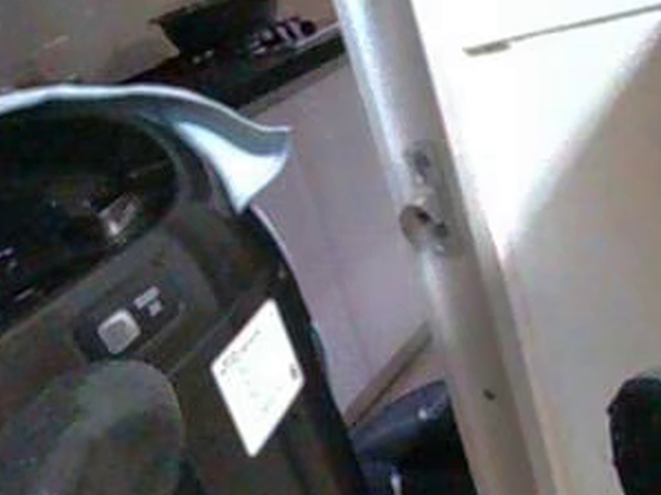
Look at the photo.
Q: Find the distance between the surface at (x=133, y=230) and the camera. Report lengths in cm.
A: Close to 39.6 centimeters.
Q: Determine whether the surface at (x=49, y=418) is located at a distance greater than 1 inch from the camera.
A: yes
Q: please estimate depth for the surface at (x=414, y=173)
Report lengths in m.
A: I'd say 0.468 meters.
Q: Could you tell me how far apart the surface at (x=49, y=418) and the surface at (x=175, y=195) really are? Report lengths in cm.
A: Somewhere around 33.6 centimeters.
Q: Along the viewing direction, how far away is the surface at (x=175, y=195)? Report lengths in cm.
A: It's roughly 41.1 centimeters from the lens.
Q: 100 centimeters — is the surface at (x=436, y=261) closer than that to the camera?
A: yes
